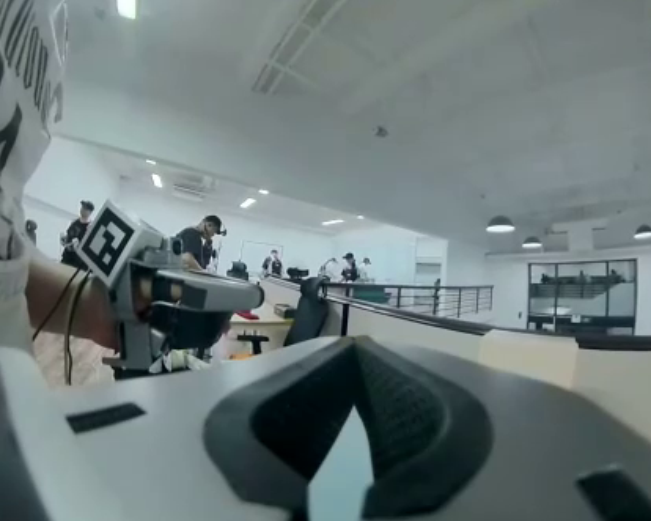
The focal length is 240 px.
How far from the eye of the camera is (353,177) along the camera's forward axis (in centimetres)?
349.0

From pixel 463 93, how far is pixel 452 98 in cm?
16.6

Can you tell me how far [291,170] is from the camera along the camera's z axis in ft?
9.87

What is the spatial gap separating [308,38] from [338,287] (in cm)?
327.0

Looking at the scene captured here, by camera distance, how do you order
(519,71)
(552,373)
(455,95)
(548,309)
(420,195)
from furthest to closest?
(548,309) → (420,195) → (455,95) → (519,71) → (552,373)

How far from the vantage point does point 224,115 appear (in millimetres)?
2455

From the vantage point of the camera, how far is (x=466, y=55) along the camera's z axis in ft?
5.57

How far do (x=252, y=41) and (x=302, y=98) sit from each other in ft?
3.70

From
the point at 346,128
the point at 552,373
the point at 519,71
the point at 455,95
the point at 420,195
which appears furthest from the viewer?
the point at 420,195

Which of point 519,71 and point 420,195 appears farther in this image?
point 420,195

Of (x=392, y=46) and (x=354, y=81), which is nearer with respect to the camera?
(x=392, y=46)

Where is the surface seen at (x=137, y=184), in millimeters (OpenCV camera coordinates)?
(-4647, -1621, 4880)

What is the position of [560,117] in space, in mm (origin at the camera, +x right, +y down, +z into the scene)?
(3363, -1921, 1980)

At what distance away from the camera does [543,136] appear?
8.086 ft

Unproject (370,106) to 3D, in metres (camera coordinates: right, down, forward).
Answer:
(0.612, -2.216, 2.896)

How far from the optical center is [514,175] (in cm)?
367.9

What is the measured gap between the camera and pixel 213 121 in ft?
7.91

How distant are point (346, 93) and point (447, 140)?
1907 mm

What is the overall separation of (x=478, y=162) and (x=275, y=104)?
374.8cm

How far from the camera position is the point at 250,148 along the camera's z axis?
2693mm

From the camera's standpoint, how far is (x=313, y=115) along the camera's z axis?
3.00 meters

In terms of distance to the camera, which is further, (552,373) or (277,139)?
(277,139)

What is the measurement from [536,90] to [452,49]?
1354 millimetres
